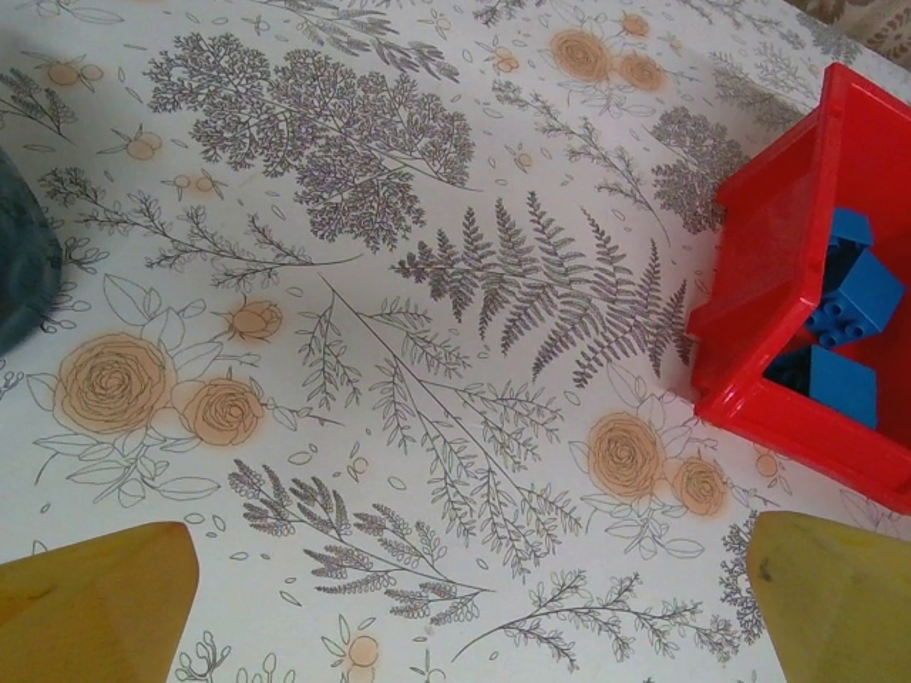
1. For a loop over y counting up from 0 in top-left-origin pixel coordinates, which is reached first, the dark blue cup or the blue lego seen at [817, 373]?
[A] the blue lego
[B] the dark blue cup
[B] the dark blue cup
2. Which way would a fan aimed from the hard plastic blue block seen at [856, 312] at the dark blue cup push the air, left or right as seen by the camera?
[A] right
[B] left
[B] left
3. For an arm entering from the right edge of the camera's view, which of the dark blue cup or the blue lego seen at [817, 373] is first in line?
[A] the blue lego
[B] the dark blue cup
[A] the blue lego
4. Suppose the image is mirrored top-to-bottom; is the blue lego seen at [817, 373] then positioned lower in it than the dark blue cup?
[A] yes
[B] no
[B] no
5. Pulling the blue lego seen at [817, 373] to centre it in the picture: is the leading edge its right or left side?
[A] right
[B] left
[B] left
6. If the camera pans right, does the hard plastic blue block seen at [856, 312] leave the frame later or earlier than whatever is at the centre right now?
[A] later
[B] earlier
[A] later
